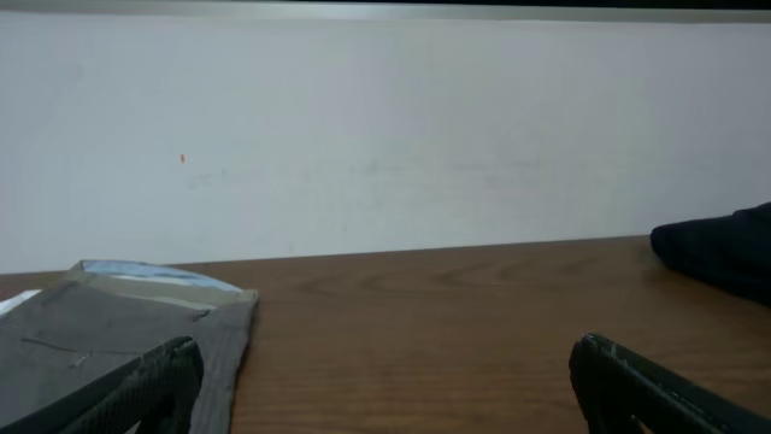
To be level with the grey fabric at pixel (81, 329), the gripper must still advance 20 cm.
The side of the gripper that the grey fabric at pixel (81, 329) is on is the left.
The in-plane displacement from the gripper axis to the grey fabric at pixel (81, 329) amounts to 28 cm left and 18 cm down.
